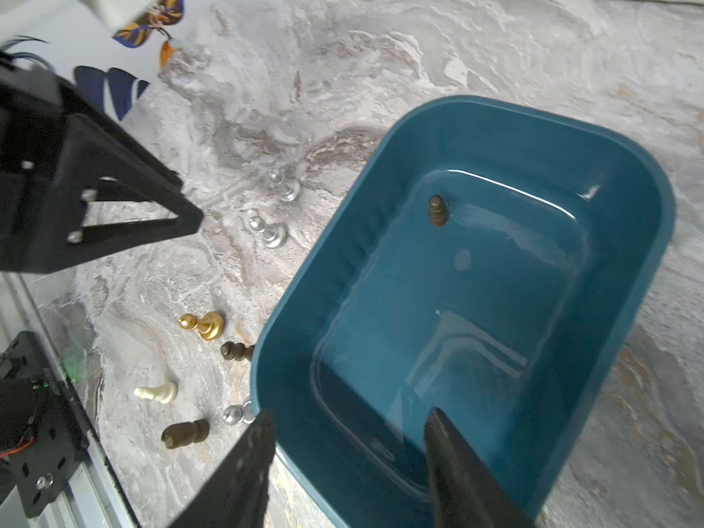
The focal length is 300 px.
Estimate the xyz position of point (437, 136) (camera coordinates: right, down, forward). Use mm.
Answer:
(66, -93, 228)

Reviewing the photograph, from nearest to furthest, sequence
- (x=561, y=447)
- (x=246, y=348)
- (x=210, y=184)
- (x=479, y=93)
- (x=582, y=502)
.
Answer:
(x=561, y=447)
(x=582, y=502)
(x=246, y=348)
(x=479, y=93)
(x=210, y=184)

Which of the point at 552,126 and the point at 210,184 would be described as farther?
the point at 210,184

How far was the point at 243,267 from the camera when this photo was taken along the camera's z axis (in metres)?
0.30

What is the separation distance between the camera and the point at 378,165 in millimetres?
213

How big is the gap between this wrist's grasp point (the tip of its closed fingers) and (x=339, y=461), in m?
0.11

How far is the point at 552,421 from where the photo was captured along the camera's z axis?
145mm

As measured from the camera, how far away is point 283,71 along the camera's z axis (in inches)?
14.68

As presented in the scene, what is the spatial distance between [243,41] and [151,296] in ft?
1.17

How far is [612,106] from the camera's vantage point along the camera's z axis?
231 millimetres

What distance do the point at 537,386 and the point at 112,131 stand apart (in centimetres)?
27.6

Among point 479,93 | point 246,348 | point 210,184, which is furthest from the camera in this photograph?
point 210,184

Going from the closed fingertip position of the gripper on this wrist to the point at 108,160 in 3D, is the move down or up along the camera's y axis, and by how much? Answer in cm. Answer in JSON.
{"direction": "up", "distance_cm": 9.4}

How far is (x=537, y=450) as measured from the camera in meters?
0.14

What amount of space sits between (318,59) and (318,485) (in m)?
0.40

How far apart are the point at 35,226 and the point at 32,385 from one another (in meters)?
0.32

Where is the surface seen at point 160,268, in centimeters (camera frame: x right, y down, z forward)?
(-21.8, 0.4, 33.6)

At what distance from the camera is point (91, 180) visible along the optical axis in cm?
13.5

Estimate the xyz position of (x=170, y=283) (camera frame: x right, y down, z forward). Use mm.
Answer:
(-200, 20, 325)

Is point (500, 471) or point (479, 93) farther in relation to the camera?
point (479, 93)

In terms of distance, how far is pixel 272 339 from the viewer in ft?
0.65

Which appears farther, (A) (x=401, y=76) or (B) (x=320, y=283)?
(A) (x=401, y=76)

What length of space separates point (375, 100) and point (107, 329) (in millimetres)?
381

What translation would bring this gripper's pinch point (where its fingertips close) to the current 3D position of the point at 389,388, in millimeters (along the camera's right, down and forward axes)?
(27, 37, 124)

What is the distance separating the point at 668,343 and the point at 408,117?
0.21m

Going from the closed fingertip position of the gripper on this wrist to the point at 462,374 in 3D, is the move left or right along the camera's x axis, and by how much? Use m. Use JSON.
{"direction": "right", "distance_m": 0.076}

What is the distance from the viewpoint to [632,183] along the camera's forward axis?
0.16 meters
